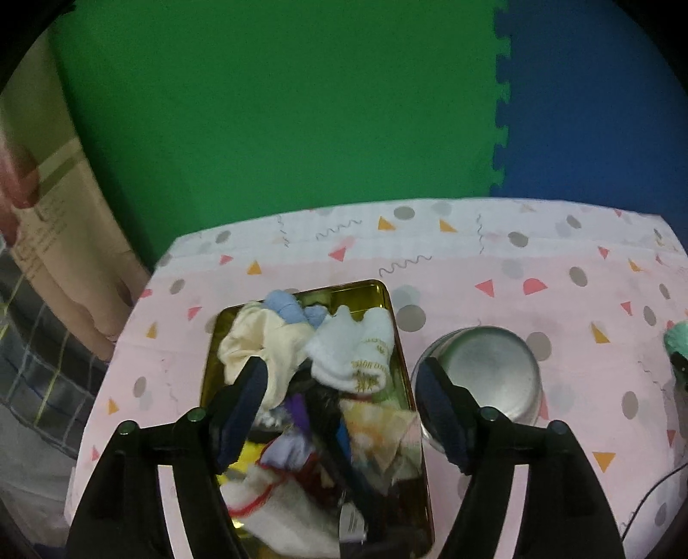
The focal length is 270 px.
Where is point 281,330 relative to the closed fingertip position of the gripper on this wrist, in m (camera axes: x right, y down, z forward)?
(-0.044, -0.007, 0.058)

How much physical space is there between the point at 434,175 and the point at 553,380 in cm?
32.2

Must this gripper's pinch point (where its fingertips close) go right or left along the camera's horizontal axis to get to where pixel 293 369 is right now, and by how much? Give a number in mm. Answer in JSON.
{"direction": "left", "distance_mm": 36}

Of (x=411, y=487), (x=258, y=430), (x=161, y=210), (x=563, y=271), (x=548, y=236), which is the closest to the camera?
(x=411, y=487)

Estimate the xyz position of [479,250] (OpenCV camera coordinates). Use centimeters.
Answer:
(17.3, -5.3, 30.0)

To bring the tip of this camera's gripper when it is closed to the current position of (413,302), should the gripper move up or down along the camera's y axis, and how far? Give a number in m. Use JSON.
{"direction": "up", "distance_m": 0.024}

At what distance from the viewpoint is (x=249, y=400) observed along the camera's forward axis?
0.088 m

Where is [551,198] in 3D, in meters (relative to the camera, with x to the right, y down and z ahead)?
(0.368, -0.164, 0.336)

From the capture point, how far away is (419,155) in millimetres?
340

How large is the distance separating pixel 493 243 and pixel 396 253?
13.3 centimetres

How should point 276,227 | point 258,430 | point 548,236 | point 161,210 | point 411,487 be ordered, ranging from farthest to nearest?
point 161,210 → point 276,227 → point 548,236 → point 258,430 → point 411,487

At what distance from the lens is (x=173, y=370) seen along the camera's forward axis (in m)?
0.271

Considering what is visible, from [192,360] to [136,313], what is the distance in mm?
201

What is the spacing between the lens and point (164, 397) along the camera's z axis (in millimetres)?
248

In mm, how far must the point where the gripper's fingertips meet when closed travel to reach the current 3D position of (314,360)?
47

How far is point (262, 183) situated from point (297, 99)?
0.510 feet

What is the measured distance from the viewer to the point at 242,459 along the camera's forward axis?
0.169m

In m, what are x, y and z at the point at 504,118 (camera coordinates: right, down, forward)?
(0.236, -0.252, 0.269)

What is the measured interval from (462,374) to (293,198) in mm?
366

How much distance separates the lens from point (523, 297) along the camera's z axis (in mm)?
246

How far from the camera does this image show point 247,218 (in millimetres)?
454

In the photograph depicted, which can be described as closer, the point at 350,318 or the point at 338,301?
the point at 350,318

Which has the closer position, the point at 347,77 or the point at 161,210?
the point at 347,77

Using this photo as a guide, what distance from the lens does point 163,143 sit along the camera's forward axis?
0.340 m

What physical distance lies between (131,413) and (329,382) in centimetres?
29.2

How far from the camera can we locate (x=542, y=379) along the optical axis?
18.7cm

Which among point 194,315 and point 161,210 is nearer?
point 194,315
